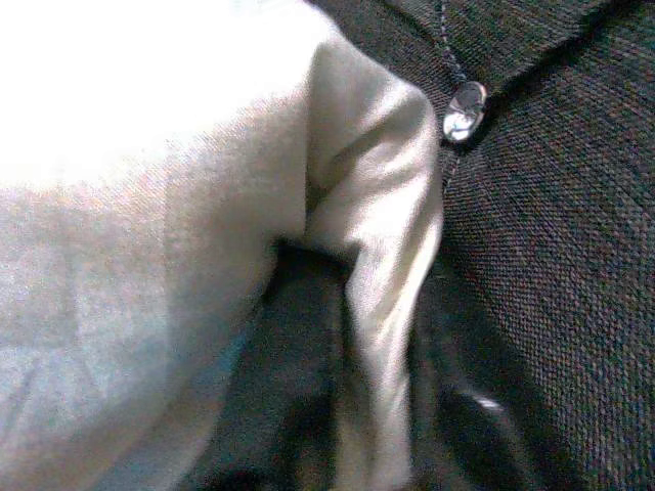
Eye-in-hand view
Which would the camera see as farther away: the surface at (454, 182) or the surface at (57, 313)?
the surface at (454, 182)

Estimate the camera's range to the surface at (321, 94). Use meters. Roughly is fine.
approximately 0.06 m

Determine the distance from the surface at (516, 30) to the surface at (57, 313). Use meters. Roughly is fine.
approximately 0.10 m

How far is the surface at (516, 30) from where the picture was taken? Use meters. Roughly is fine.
approximately 0.08 m

